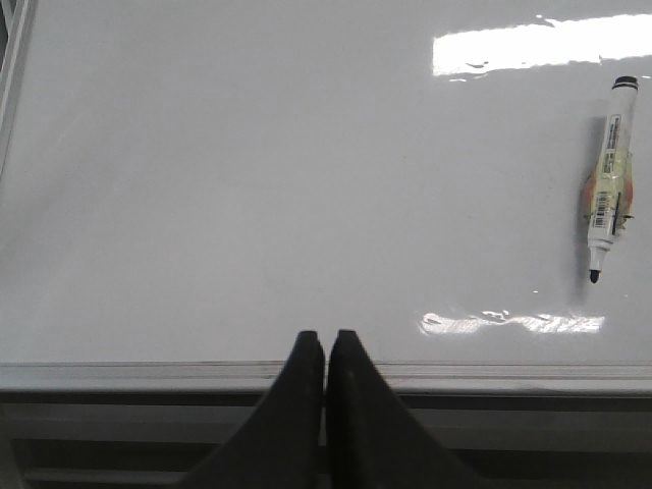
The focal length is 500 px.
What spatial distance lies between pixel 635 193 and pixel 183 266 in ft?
1.024

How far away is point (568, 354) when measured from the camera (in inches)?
12.51

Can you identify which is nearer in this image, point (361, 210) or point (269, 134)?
point (361, 210)

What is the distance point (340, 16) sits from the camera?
0.403 metres

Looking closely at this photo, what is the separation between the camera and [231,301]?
0.348 meters

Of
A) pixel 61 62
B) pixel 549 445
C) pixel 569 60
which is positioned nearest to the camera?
pixel 549 445

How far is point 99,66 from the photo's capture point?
418 mm

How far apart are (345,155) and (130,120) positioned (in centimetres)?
17.4

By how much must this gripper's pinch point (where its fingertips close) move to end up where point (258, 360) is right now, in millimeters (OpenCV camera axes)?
(-45, 58, 219)

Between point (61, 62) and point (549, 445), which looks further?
point (61, 62)

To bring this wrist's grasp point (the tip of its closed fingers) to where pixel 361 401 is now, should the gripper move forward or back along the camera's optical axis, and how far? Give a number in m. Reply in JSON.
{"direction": "back", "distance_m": 0.034}

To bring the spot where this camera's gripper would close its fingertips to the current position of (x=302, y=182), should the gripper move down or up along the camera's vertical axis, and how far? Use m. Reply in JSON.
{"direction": "up", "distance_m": 0.063}

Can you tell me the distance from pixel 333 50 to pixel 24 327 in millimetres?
305

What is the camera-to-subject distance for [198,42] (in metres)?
0.412

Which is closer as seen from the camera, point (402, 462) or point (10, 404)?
point (402, 462)

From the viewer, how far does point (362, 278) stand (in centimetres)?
34.2

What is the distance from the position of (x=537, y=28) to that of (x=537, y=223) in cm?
15.3

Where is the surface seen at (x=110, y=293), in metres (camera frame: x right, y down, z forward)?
(-0.153, 0.049, 0.359)

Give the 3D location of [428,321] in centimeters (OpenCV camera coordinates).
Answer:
(6.7, 6.4, 33.0)

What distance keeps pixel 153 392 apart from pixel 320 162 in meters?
0.195

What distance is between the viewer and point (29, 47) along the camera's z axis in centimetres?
43.5

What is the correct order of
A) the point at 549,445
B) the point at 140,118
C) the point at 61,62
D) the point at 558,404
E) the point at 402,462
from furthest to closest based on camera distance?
1. the point at 61,62
2. the point at 140,118
3. the point at 549,445
4. the point at 558,404
5. the point at 402,462

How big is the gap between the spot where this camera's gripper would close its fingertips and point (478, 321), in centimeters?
23.5

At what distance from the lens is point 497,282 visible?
1.089ft

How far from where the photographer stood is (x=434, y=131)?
1.197ft

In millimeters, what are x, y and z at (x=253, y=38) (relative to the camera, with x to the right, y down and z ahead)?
(-59, -150, 407)

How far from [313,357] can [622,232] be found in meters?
0.307
